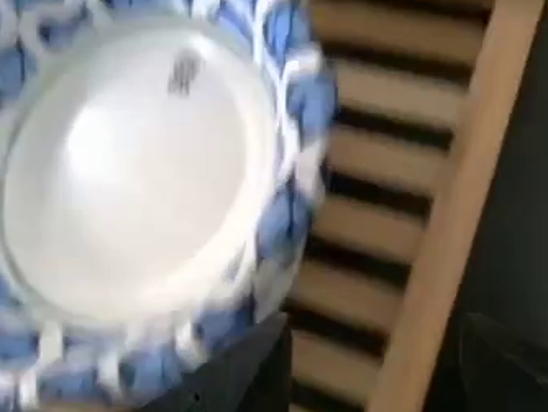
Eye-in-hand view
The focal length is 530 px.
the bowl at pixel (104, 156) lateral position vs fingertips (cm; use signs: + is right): -9.7
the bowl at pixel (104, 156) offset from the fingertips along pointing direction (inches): 4.1
